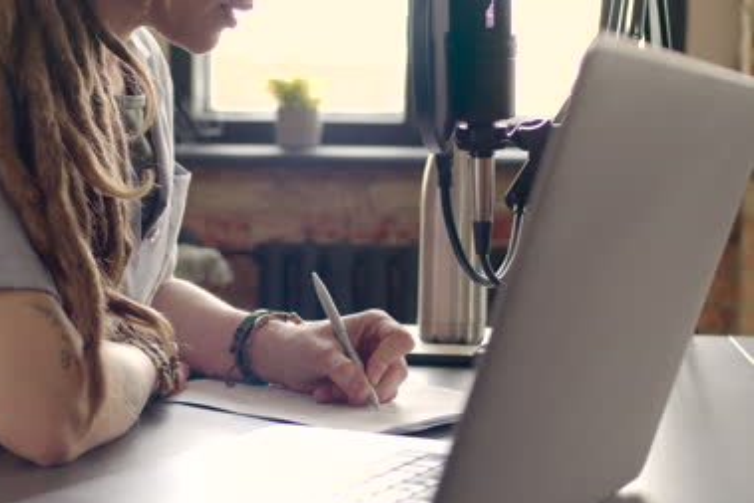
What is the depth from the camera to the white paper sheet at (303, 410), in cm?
98.7
